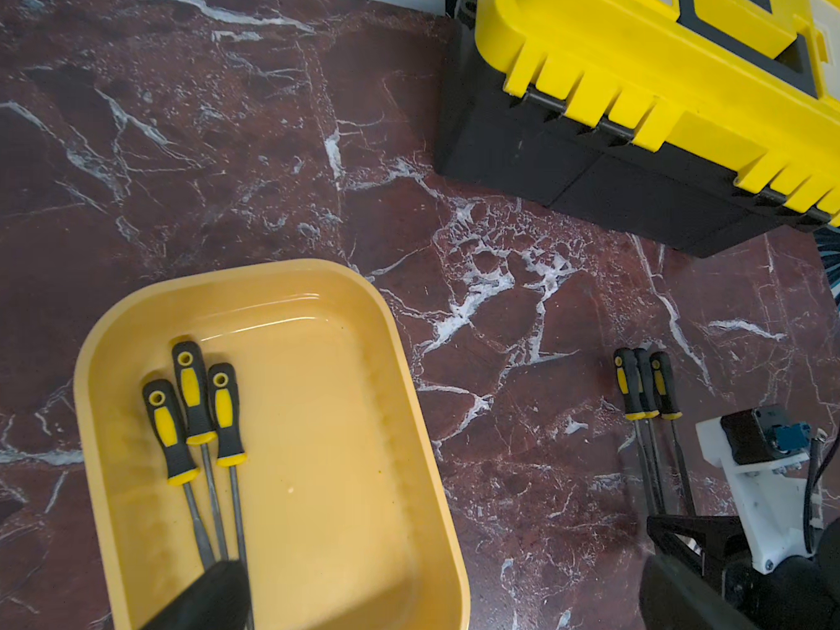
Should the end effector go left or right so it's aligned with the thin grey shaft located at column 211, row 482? left
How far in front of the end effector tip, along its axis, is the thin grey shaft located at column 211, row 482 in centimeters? approximately 13.2 cm
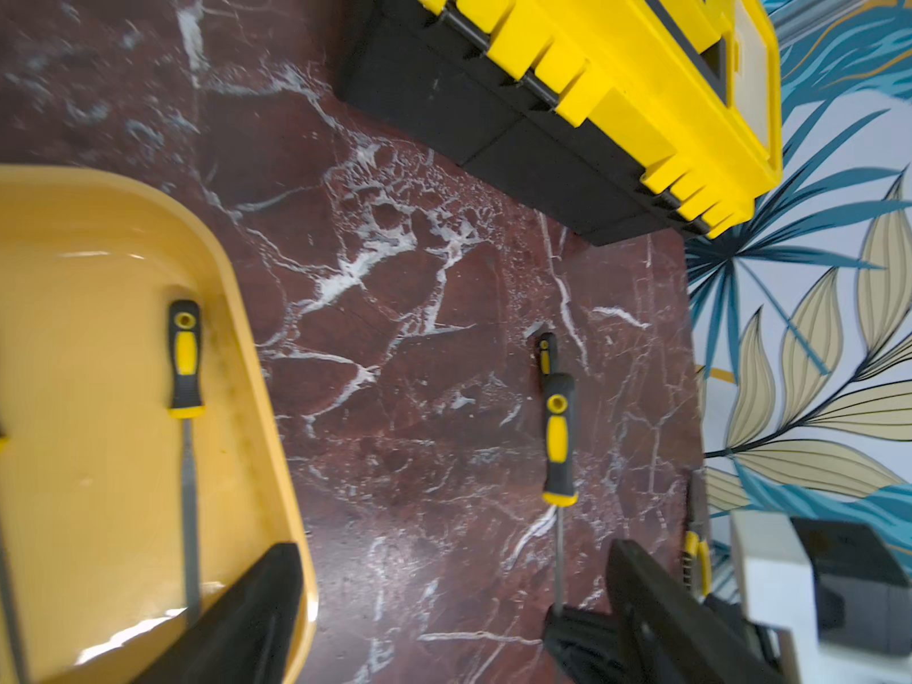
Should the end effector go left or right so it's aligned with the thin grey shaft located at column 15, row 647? left
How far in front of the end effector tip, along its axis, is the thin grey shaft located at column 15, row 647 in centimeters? approximately 3.6 cm
